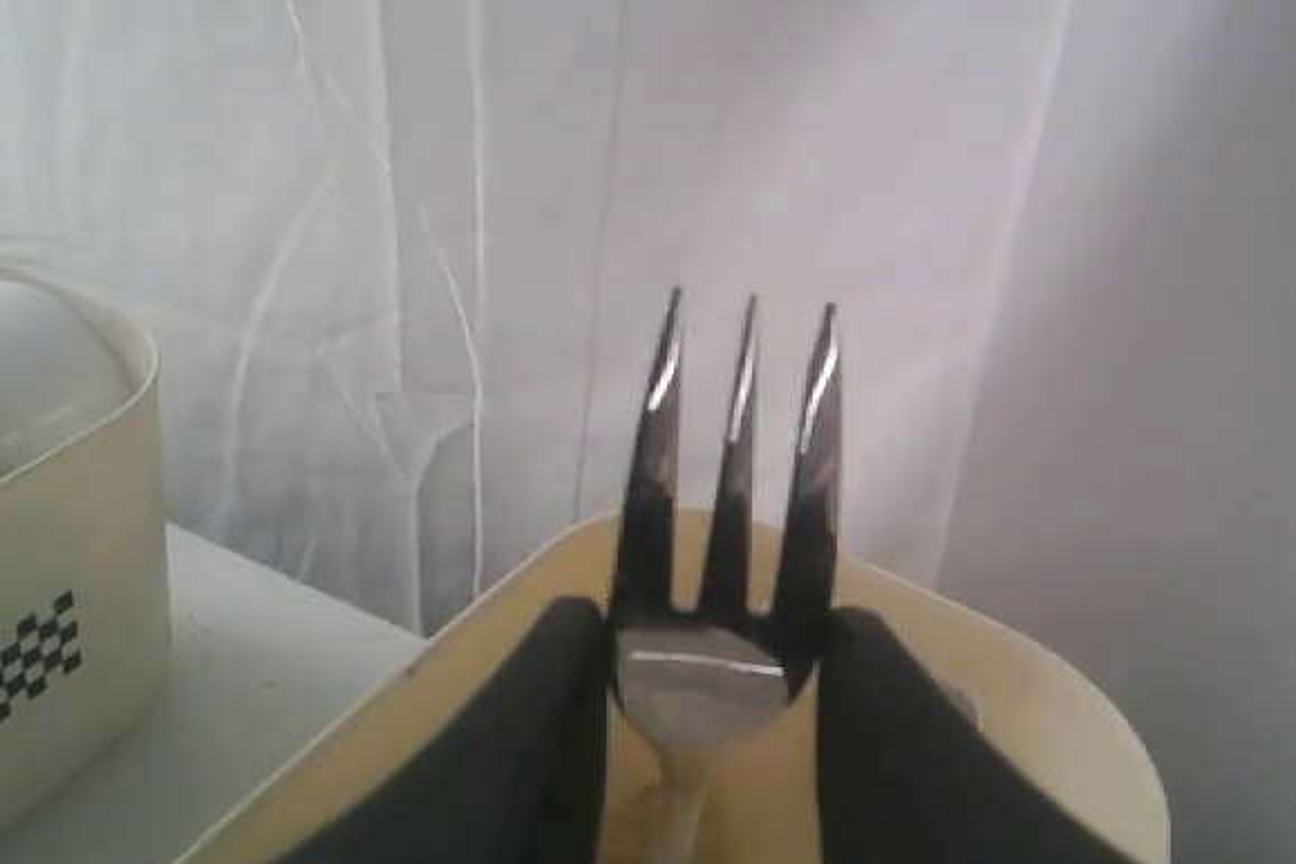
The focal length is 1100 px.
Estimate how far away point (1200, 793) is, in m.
0.45
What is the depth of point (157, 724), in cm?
43.8
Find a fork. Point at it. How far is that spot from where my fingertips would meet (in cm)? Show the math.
Where the fingertips would meet: pixel (708, 675), depth ≈ 12.0 cm
Fork: pixel (708, 672), depth ≈ 11.2 cm
Ahead = object depth − fingertip depth = 11.2 − 12.0 = -0.8 cm
Right of the fingertips ≈ 0.0 cm
Down from the fingertips ≈ -0.2 cm
Distance = √(ahead² + right² + down²) = √((-0.8)² + 0.0² + (-0.2)²) = 0.8 cm
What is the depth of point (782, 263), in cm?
41.3
